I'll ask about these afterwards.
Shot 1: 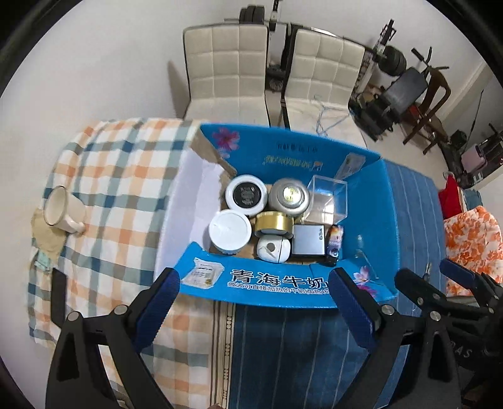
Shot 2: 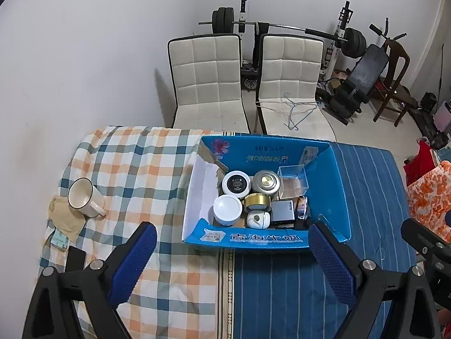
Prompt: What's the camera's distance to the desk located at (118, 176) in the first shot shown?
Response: around 36.4 cm

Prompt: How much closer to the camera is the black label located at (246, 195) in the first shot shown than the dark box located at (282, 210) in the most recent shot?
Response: 12.0 cm

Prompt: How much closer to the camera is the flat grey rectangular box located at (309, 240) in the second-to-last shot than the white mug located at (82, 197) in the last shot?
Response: 12.1 cm

